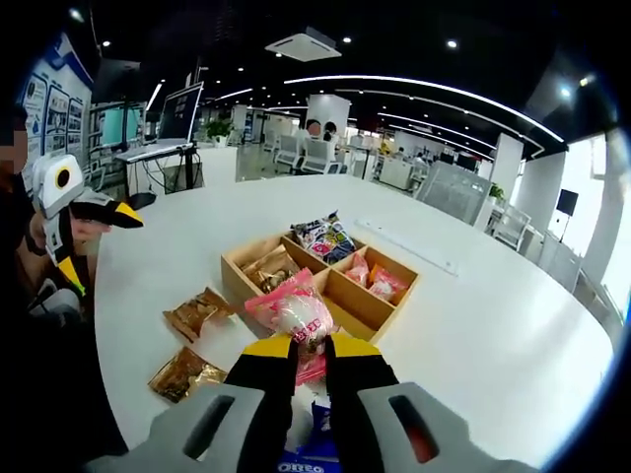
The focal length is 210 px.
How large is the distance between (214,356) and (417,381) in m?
0.220

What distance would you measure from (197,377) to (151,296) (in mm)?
148

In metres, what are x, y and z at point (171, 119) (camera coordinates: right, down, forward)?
(-0.594, -0.514, 0.619)

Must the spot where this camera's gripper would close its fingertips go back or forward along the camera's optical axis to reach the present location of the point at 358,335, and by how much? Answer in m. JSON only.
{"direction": "forward", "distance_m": 0.093}

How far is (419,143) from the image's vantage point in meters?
4.944

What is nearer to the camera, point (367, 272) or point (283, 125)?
point (367, 272)

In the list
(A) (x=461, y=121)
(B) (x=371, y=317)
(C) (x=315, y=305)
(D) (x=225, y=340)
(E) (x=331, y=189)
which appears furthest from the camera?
(A) (x=461, y=121)

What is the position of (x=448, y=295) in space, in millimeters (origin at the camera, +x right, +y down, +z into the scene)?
(250, 100, 312)

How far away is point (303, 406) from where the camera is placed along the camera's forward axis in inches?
5.65

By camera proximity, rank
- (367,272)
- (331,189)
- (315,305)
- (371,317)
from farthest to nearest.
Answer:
(331,189), (367,272), (371,317), (315,305)

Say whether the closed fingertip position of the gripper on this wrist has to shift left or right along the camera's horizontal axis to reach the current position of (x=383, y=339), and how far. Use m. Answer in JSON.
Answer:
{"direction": "right", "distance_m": 0.076}

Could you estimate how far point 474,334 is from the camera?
22.8 centimetres

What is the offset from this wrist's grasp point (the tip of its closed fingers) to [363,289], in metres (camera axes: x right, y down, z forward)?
(0.050, 0.002, 0.107)

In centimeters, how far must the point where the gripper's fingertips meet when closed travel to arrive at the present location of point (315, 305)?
2.1

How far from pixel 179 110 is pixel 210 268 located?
73.0cm

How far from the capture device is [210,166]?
69.71 inches

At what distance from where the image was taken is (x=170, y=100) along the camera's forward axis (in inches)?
24.13

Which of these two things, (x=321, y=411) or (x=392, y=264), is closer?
(x=321, y=411)

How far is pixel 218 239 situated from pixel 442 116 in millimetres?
6570

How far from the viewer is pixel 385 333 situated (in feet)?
0.763

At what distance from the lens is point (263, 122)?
5.068m

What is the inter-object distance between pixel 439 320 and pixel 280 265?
0.821ft

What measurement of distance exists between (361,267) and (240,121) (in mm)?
6220

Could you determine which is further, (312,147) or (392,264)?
(312,147)

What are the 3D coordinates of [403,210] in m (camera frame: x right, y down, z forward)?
(0.352, -0.116, 0.731)

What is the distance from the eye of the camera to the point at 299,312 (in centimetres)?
11.2

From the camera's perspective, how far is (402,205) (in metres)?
0.794
